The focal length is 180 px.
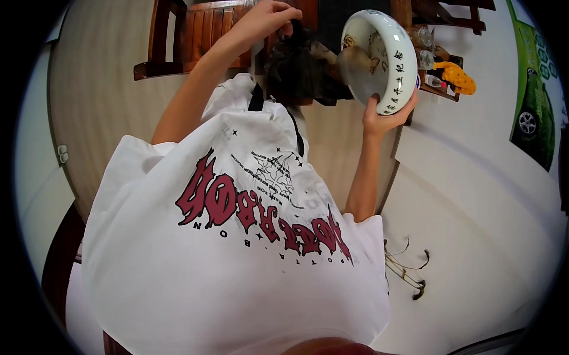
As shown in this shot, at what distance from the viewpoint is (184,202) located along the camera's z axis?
16.0 centimetres

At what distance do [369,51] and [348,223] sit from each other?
1.351ft

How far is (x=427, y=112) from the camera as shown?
5.386ft

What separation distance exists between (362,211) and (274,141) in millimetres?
272

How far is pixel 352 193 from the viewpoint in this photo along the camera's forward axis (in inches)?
17.42

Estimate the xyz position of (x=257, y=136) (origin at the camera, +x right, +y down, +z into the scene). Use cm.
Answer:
(-6.4, -5.7, 30.1)

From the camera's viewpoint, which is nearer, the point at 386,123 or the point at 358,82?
the point at 386,123

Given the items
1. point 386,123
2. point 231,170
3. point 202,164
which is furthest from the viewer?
point 386,123

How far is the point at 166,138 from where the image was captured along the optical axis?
23.7 cm

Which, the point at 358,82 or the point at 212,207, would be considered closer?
the point at 212,207

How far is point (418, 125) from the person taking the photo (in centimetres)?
178.0

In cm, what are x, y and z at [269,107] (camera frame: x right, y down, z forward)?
(-6.1, -14.6, 41.0)

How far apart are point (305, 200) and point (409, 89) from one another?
0.30m

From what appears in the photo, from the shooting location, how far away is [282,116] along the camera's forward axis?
16.29 inches

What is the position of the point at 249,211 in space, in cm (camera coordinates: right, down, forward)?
(-5.6, 5.1, 21.5)

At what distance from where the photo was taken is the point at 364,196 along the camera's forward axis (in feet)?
1.36

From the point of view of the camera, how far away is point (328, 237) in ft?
0.91

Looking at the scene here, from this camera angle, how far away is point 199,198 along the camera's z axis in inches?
6.86

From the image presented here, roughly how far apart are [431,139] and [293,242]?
202.2 cm

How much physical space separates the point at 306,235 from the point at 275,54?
1.488 ft

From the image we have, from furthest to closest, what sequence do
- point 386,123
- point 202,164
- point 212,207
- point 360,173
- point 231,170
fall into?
point 360,173 → point 386,123 → point 231,170 → point 202,164 → point 212,207

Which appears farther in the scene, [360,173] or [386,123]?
[360,173]

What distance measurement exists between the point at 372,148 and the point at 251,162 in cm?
25.6
